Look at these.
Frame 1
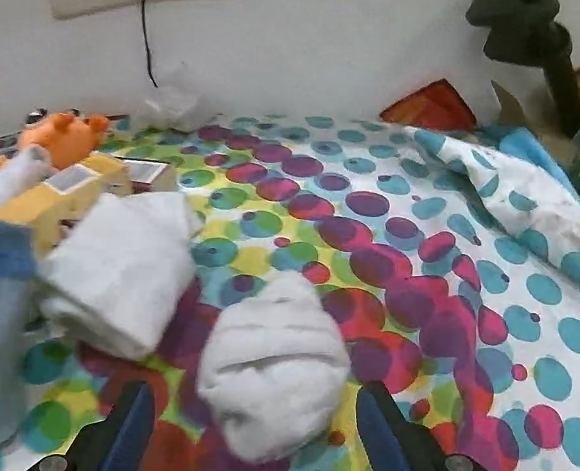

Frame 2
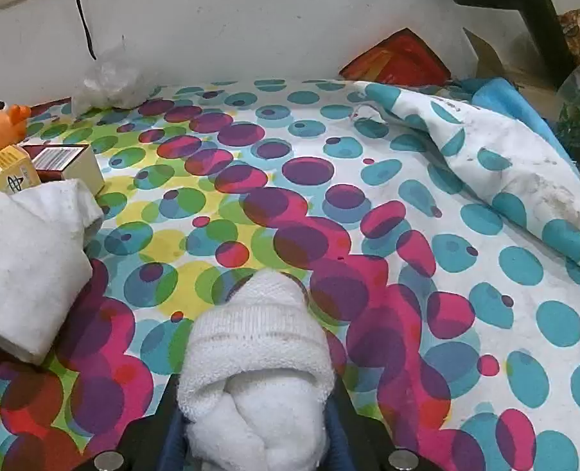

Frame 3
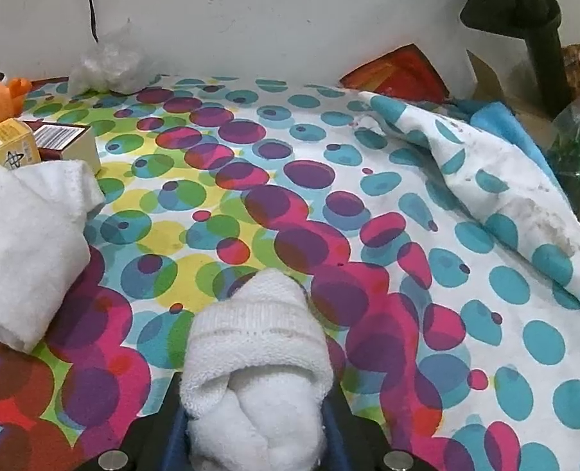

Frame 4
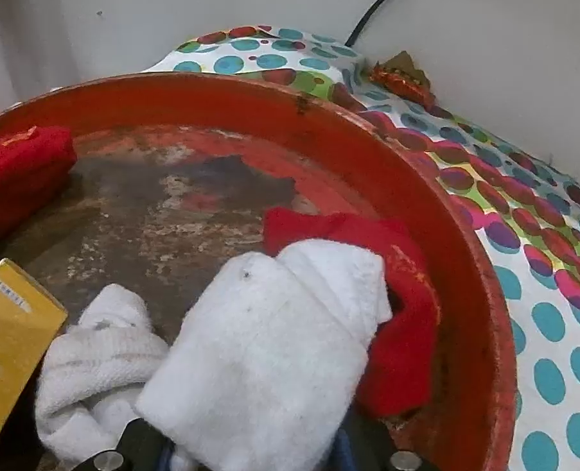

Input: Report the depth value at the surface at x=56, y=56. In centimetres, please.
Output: 66.8 cm.
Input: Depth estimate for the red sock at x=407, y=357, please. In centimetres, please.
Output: 11.4 cm.
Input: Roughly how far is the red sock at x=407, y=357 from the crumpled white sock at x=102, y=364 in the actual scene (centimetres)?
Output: 9.3 cm.
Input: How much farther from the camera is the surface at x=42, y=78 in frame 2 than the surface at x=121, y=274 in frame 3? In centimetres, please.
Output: 12.7 cm.
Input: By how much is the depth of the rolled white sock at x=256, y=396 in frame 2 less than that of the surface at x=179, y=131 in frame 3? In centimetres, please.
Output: 15.0 cm.
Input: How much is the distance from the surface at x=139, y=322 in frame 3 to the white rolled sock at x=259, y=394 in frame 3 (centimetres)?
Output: 6.6 cm.
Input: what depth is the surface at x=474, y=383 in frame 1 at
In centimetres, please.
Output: 14.6 cm.
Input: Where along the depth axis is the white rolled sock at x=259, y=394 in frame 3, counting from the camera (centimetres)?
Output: 9.5 cm.
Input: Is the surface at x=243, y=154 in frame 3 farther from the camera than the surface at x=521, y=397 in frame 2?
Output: Yes.
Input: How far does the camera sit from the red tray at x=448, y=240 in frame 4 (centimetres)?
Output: 16.4 cm.
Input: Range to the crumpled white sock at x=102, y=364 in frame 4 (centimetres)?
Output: 10.3 cm.
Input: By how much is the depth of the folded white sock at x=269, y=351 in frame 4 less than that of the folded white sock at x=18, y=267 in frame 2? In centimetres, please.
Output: 2.6 cm.
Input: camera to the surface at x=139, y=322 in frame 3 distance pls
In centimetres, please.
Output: 13.8 cm.
